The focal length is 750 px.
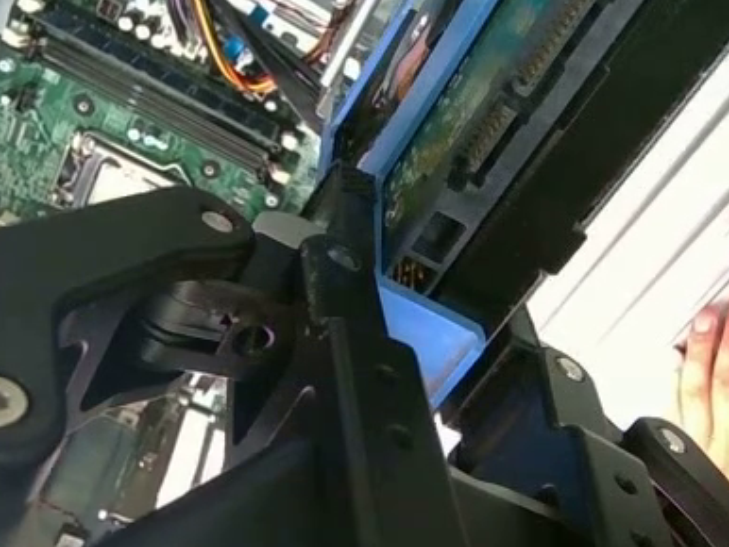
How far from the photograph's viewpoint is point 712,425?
0.495 metres

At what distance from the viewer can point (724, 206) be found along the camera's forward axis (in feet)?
1.483

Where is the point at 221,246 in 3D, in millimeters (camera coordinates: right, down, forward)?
(-21, -4, 109)

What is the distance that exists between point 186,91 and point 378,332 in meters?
0.332

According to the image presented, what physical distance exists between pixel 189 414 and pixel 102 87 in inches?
9.01

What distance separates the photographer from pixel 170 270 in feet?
0.330

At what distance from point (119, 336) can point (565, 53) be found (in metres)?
0.075

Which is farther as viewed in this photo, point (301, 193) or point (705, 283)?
point (705, 283)

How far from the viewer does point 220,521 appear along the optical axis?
0.072m

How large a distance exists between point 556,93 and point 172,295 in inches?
2.49

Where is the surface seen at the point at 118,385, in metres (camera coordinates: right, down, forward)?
(-0.035, 0.016, 0.105)

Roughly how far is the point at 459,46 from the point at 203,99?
28.8 centimetres

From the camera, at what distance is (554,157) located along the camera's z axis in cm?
11.6

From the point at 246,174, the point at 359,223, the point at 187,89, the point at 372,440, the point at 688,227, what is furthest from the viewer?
the point at 688,227

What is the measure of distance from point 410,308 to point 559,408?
2.8cm

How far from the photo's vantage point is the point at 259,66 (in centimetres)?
36.3

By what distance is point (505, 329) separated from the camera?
0.449 feet

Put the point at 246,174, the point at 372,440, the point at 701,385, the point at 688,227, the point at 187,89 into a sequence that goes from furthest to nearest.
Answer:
the point at 701,385, the point at 688,227, the point at 246,174, the point at 187,89, the point at 372,440

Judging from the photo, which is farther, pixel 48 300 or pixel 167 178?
pixel 167 178

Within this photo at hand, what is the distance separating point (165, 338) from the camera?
108 mm

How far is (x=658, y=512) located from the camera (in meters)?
0.094

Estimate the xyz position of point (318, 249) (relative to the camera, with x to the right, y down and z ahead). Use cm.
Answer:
(-0.7, -0.4, 11.7)
